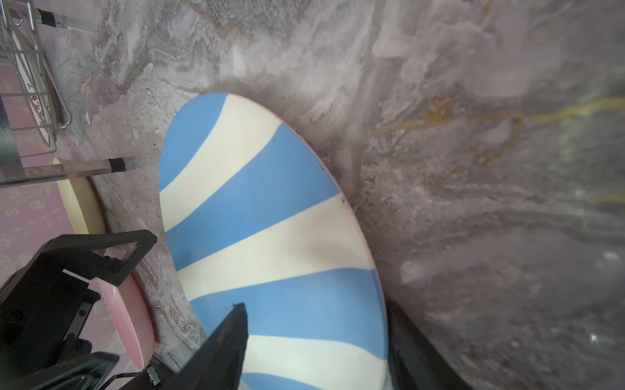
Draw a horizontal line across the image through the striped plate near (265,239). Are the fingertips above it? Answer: no
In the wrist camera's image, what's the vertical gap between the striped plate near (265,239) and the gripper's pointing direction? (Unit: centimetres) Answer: up 1.0 centimetres
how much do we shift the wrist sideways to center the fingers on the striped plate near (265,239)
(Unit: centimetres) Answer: left 2.7 centimetres
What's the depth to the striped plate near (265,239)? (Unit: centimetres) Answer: 12.3 centimetres
